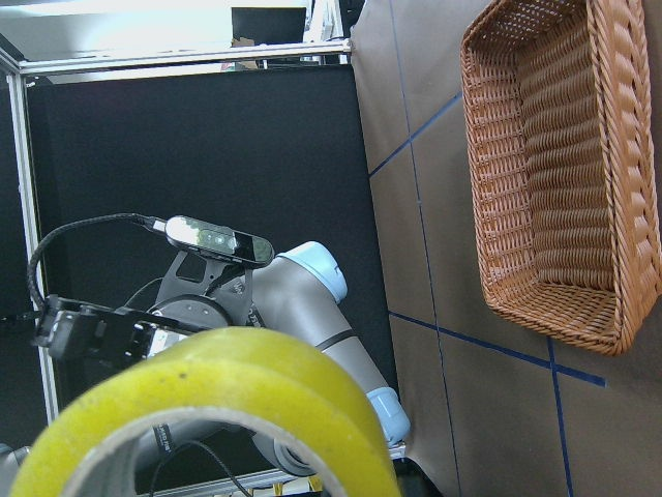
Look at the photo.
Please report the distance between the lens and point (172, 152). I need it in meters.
Approximately 1.362 meters.

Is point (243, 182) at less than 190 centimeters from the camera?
Yes.

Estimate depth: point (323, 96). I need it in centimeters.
Approximately 141.7 centimeters.

